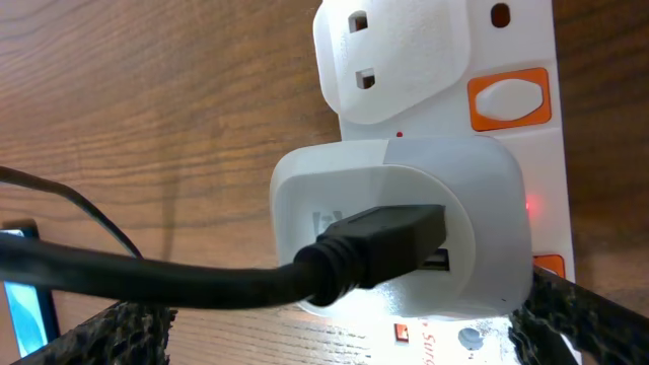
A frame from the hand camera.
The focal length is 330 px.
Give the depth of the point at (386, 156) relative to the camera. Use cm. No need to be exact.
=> Maybe 8cm.
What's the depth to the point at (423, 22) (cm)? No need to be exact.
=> It's roughly 10cm from the lens.
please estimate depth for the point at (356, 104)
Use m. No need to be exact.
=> The point at (356, 104) sits about 0.11m away.
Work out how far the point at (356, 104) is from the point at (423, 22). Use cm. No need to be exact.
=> Close to 3cm.
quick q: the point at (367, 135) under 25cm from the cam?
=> yes
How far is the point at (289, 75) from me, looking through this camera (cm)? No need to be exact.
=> It's roughly 15cm from the lens.
